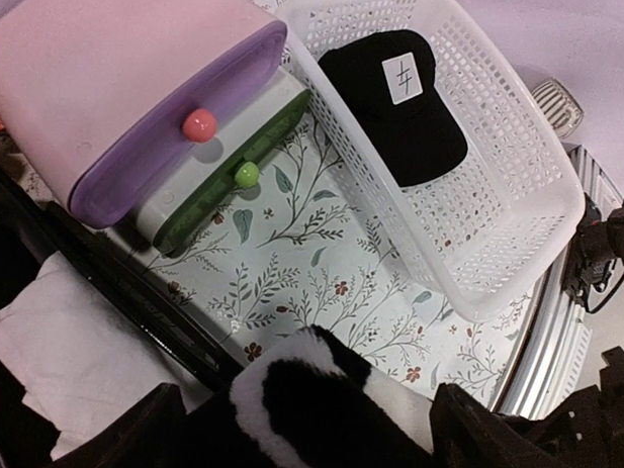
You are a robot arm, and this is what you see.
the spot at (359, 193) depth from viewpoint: 366 millimeters
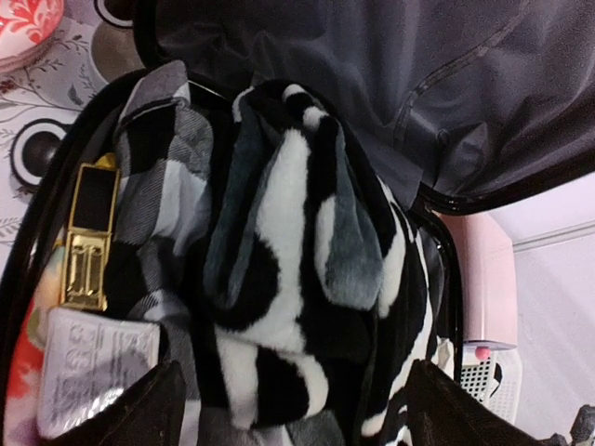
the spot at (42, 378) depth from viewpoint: 85 millimeters
